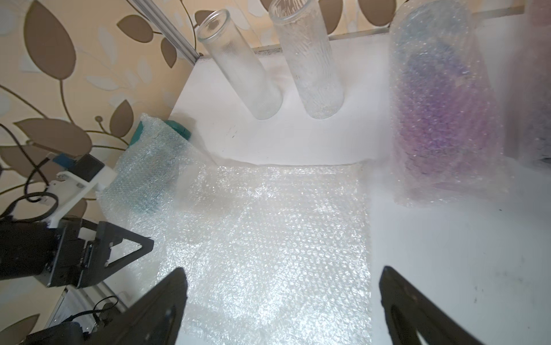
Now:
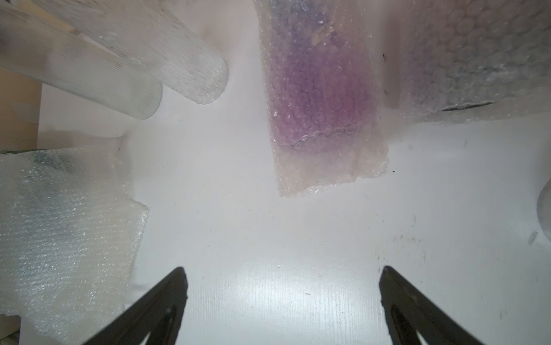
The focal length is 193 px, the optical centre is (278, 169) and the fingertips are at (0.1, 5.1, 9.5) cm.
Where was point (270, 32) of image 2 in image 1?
[413, 73]
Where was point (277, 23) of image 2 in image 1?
[423, 68]
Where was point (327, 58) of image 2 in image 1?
[470, 95]
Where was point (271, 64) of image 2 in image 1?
[413, 94]
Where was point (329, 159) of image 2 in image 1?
[455, 169]
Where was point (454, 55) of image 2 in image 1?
out of view
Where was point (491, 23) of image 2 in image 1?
out of view
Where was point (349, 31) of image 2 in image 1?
[486, 82]
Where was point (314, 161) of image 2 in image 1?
[441, 170]
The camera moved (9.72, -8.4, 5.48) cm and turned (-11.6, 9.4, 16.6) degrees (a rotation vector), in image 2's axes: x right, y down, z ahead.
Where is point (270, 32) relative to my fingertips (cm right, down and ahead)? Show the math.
Match in image 1: (413, 73)
Lens distortion: small
With the camera's turn undone = (413, 73) rotated by (11.6, -9.4, -16.6) degrees = (347, -4)
Parallax in x = 347 − 270 = 77 px
Pixels from centre = 347 − 278 = 69 px
Depth = (focal length × move right − pixels from centre × move ahead) / parallax = (193 × 9.72 − 69 × 5.48) / 77 = (1875.96 − 378.12) / 77 = 1497.84 / 77 = 19.5 cm
Right of the camera ≈ -0.8 cm
Down from the camera ≈ -12.9 cm
From the fingertips = (right, down, depth) − fingertips = (-0.8, -12.9, 19.5) − (0.1, 5.1, 9.5) = (-0.9, -18.0, 10.0) cm
Between the fingers? no
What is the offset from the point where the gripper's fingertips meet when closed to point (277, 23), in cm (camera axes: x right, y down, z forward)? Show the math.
Match in image 1: (423, 68)
Lens distortion: small
With the camera's turn undone = (423, 68) rotated by (11.6, -9.4, -16.6) degrees = (356, -12)
Parallax in x = 356 − 277 = 79 px
Pixels from centre = 356 − 278 = 78 px
Depth = (focal length × move right − pixels from centre × move ahead) / parallax = (193 × 9.72 − 78 × 5.48) / 79 = (1875.96 − 427.44) / 79 = 1448.52 / 79 = 18.3 cm
Right of the camera ≈ -0.1 cm
Down from the camera ≈ -12.9 cm
From the fingertips = (right, down, depth) − fingertips = (-0.1, -12.9, 18.3) − (0.1, 5.1, 9.5) = (-0.2, -18.0, 8.8) cm
Between the fingers? no
